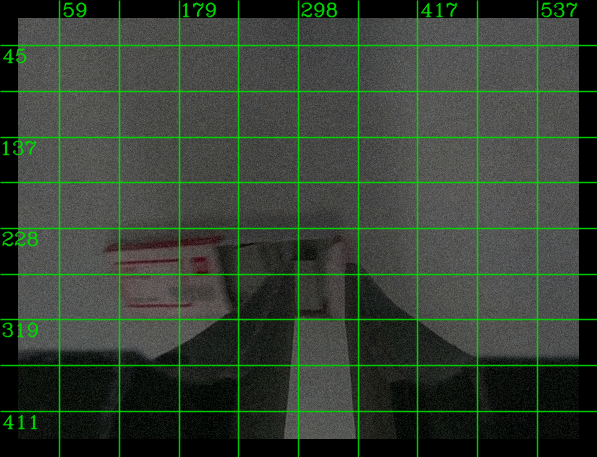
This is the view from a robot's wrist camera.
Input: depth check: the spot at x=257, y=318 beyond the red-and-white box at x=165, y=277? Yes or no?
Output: no
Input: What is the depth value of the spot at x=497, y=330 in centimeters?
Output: It's 20.3 cm away.
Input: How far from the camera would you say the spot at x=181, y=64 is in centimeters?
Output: Somewhere near 21.1 cm.
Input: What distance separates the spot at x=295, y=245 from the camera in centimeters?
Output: Close to 21.5 cm.
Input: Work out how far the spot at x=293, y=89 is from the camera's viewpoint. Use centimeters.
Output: It's about 19.8 cm away.
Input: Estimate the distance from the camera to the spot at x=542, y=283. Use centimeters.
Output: Depth: 19.1 cm.
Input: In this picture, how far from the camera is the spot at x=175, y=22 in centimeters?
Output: Its depth is about 20.6 cm.
